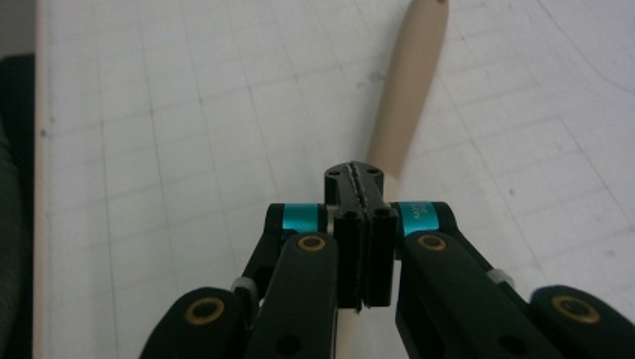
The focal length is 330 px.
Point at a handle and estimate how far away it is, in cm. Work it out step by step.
Pixel: (409, 83)
Edges: (385, 82), (427, 94)
Span in pixels = √((427 - 385)² + (94 - 82)²) = 44 px
Real span ≈ 2.1 cm
Distance = focal length × real span / span in pixels = 330 × 2.1 / 44 = 15.8 cm
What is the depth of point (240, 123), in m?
0.154
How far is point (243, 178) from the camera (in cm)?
14.4
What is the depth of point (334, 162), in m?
0.148
